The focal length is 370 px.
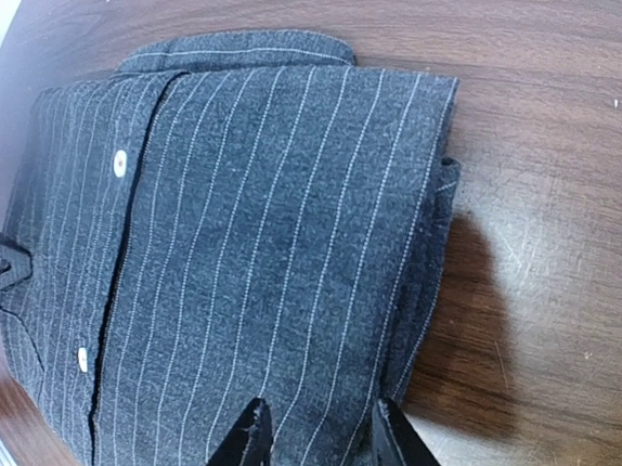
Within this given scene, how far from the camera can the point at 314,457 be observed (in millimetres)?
107

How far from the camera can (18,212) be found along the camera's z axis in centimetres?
21.2

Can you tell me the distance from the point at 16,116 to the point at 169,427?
374mm

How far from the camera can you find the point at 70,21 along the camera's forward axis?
269 millimetres

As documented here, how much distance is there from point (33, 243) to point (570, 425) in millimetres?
298

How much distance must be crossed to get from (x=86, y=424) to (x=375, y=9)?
248mm

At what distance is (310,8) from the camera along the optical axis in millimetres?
151

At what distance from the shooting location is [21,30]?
35.8 cm

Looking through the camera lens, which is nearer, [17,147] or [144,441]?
[144,441]

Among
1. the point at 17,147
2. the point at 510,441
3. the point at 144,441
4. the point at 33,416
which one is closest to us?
the point at 510,441

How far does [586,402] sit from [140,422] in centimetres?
17.8

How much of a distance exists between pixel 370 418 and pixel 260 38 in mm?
158

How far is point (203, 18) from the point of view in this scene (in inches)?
7.09

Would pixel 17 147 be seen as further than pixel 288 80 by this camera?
Yes

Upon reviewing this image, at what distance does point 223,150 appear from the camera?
130 millimetres

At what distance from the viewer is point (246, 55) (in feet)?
0.492

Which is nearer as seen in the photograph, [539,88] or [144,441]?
[539,88]

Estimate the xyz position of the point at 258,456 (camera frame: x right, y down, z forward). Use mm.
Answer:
(-13, 55, 79)

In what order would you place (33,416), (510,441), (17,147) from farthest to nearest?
(17,147), (33,416), (510,441)

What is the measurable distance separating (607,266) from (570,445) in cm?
6.5

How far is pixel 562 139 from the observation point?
0.340ft

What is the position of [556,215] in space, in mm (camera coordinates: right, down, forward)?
(82, -5, 104)

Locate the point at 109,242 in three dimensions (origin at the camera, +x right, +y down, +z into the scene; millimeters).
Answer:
(-93, 5, 152)
